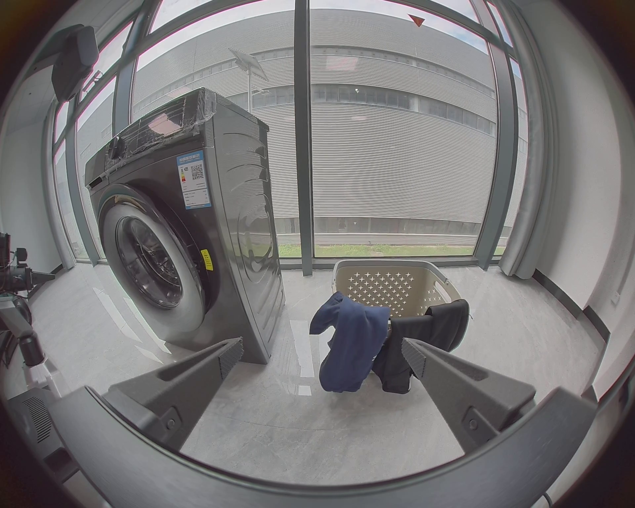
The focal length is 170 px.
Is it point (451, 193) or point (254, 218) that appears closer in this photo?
point (254, 218)

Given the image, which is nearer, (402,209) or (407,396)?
(407,396)

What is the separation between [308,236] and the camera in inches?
39.55

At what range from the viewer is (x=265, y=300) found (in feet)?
1.909

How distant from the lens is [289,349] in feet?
2.136

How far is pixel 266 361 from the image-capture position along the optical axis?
0.557 m

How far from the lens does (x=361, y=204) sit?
42.23 inches

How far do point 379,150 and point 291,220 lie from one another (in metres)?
0.701

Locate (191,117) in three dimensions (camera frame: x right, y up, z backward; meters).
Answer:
(-0.222, 0.240, -0.209)

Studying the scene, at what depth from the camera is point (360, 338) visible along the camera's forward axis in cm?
35.9

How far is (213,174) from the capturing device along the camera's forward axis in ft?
0.919

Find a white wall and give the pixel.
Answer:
(596, 212)

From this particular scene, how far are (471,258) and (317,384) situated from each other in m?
1.553

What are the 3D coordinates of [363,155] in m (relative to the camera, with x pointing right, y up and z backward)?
(0.272, 0.590, -0.929)

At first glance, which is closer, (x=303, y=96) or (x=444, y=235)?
(x=303, y=96)

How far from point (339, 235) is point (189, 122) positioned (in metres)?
1.042

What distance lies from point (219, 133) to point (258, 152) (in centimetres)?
22.6

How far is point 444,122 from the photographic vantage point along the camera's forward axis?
30.83 inches
